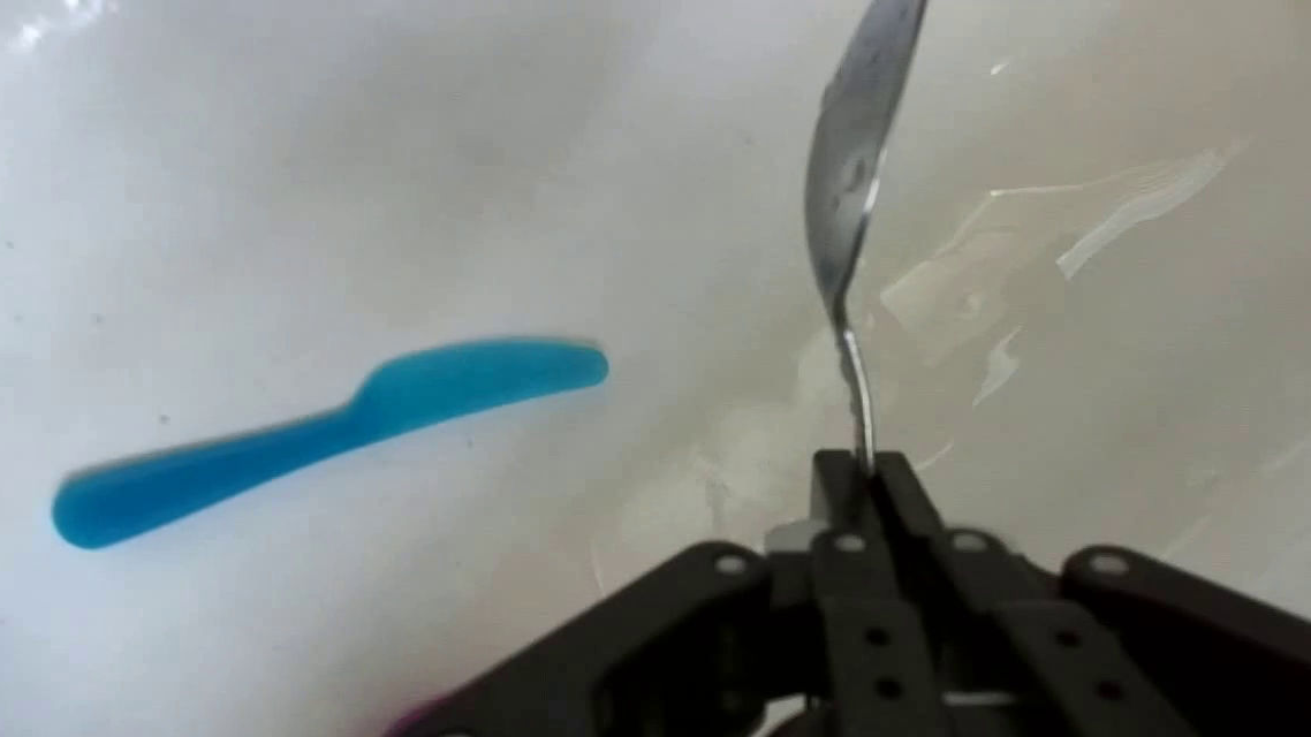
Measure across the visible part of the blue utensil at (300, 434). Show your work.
Real size ≈ 16.8 cm
Edge pixels: (53, 516), (576, 344)
Apparent size = √((576 - 53)² + (516 - 344)²) = 551 px
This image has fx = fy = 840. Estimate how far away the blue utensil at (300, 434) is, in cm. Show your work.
Depth = focal length · real size / apparent size = 840 · 16.8 / 551 = 25.6 cm
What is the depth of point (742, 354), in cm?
27.7
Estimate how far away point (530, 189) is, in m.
0.260
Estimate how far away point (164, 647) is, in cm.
27.3
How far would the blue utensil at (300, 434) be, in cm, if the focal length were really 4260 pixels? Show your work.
Depth = focal length · real size / apparent size = 4260 · 16.8 / 551 = 129.9 cm
